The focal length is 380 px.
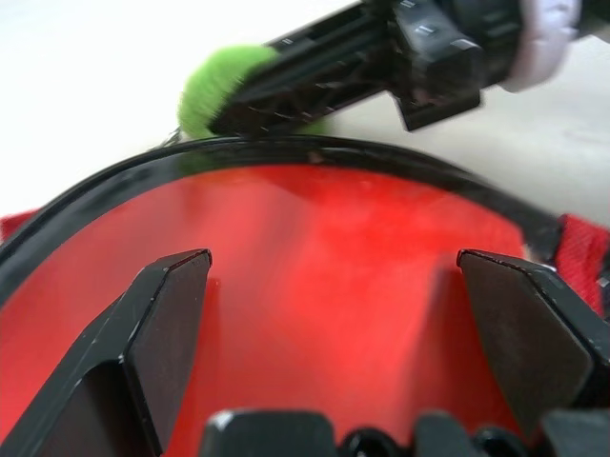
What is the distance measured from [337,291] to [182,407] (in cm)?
4.9

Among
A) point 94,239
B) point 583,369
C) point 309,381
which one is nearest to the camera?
point 583,369

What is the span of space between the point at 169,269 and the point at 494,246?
93 mm

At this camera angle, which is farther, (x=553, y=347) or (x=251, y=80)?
(x=251, y=80)

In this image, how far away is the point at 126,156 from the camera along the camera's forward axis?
0.17 m

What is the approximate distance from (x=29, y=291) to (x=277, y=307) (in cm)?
7.2

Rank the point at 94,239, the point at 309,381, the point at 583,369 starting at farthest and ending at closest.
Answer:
the point at 94,239, the point at 309,381, the point at 583,369

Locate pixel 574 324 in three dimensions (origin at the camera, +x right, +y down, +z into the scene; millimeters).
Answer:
(45, 16, 62)

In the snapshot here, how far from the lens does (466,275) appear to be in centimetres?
10.2

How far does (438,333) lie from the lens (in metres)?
0.10

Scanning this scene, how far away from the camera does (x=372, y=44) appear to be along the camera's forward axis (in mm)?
114

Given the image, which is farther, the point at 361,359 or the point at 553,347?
the point at 361,359

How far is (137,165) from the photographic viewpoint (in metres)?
0.14

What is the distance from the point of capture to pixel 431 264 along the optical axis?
112 millimetres

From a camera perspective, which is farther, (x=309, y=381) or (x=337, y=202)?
(x=337, y=202)

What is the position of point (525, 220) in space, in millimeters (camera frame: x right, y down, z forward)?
(71, -3, 120)

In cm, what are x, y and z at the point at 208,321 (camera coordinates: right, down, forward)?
(-2.6, 2.5, 10.1)

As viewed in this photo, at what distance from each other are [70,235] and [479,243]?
0.13 m

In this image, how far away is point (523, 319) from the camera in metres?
0.07

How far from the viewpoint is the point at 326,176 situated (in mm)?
135

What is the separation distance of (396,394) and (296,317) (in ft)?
0.10

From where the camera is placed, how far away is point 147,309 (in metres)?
0.07

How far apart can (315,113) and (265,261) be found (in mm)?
60
